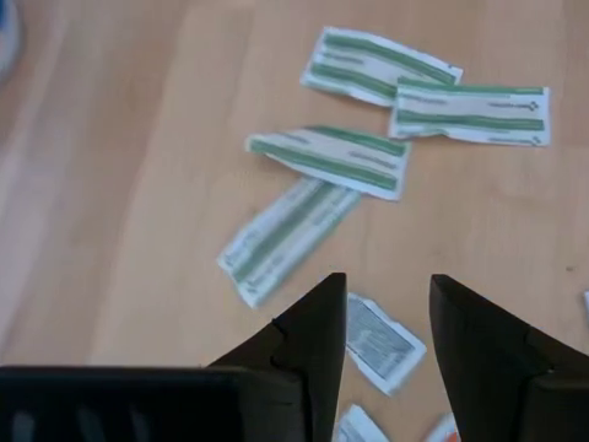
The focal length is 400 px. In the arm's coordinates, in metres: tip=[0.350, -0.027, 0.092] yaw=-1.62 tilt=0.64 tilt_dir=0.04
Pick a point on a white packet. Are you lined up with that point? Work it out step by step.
White packet: at (358, 62)
Where the gripper would land if lowered straight down: (375, 315)
Offset right in the picture ≈ -0.005 m
Offset up in the picture ≈ 0.143 m
Picture right, in the arm's axes = (cos(yaw), sin(yaw)) = (cos(-1.62), sin(-1.62)) = (-0.049, -0.999)
Picture up, in the arm's axes = (-sin(yaw), cos(yaw)) = (0.999, -0.049)
Move = offset right * picture right + offset up * picture up = -0.005 * (-0.049, -0.999) + 0.143 * (0.999, -0.049) = (0.143, -0.002) m
Goal = tip + move = (0.350, -0.027) + (0.143, -0.002) = (0.493, -0.029) m
Length of the move = sqrt(0.143^2 + (-0.002)^2) = 0.143 m
Lined up (within 0.02 m)? 0.143 >= 0.02, so no
